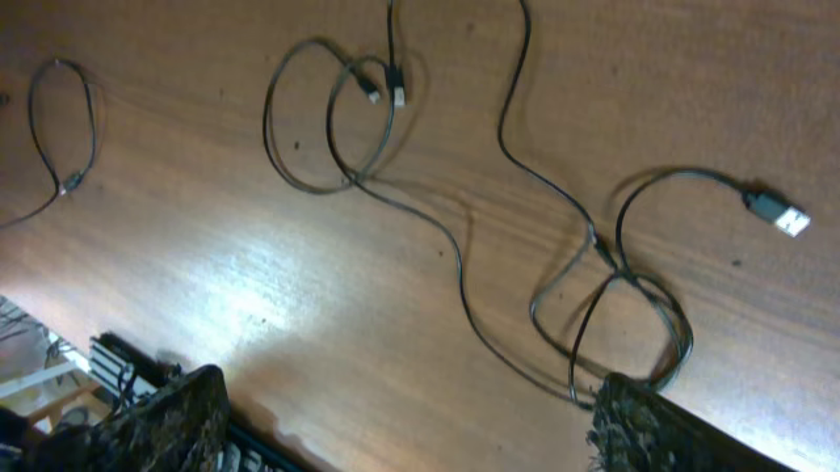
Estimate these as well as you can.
L/R offset to the small plug seen at (765, 203) from the tips, in meters? Digits only. Positive means right.
0.212

With 0.074 m more along my pointing direction, would I still be short of the small plug seen at (765, 203)? (yes/no)
Yes.

